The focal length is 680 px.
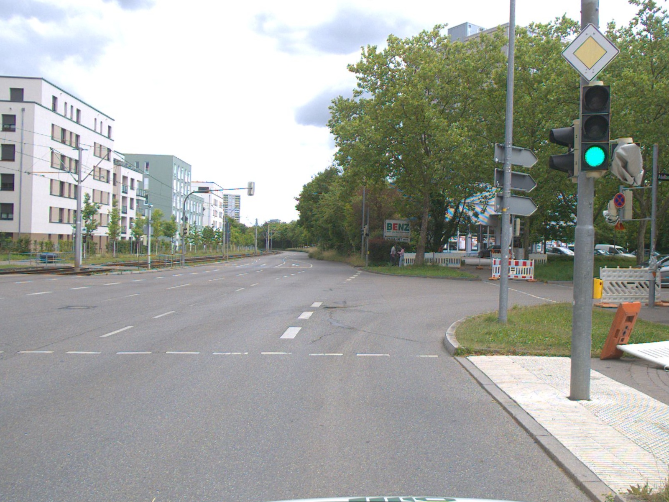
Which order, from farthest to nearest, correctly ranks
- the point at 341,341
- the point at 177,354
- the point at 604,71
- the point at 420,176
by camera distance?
the point at 420,176
the point at 341,341
the point at 177,354
the point at 604,71

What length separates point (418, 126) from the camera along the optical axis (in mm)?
45367

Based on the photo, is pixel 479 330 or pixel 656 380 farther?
pixel 479 330

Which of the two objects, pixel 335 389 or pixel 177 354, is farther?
pixel 177 354

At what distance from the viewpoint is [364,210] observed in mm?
56719

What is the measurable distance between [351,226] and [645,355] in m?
49.8

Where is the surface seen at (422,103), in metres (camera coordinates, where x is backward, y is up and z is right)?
(-39.41, 8.23, 5.19)

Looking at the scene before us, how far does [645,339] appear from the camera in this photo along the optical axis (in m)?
10.6

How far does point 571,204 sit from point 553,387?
53530 mm

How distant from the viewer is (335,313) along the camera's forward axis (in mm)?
15869

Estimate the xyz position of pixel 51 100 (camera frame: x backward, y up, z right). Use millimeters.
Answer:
(-74329, 15493, -30524)

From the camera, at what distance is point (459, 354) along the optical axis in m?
9.84

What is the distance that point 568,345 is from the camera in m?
10.1

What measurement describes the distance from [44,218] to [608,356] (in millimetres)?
72950

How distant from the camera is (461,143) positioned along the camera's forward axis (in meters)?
38.3

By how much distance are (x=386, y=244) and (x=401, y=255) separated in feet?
11.4

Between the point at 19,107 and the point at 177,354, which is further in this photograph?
the point at 19,107

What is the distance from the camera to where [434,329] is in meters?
12.9

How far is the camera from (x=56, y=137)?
76141 millimetres

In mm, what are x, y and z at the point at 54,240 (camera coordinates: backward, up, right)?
(-76354, 1094, -30950)

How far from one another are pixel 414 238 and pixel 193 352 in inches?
1713

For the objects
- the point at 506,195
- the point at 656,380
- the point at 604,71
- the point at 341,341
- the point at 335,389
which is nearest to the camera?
the point at 604,71

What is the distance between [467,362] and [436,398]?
227cm
